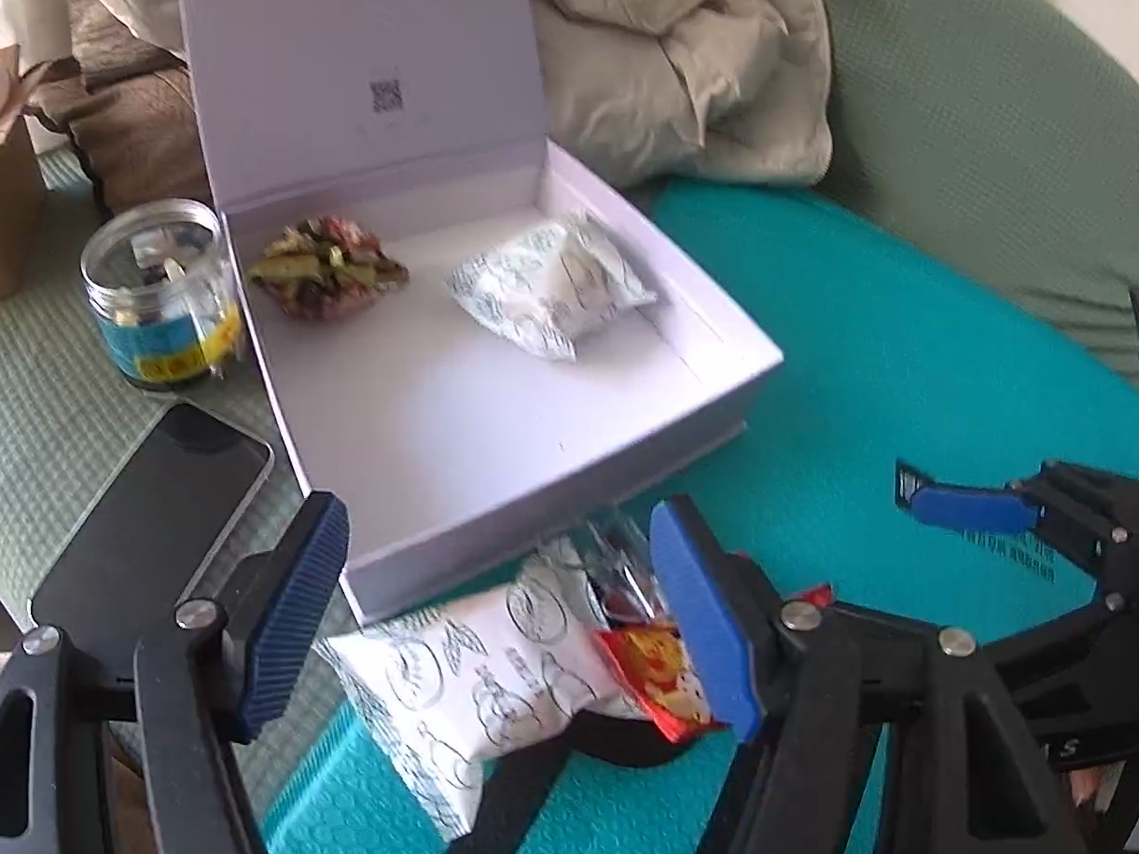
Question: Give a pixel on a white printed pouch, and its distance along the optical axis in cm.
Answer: (551, 286), 30.3cm

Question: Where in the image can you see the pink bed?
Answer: Not in this picture.

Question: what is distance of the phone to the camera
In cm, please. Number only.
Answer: 22.4

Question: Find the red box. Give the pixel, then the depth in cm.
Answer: Red box not found.

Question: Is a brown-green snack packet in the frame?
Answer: Yes.

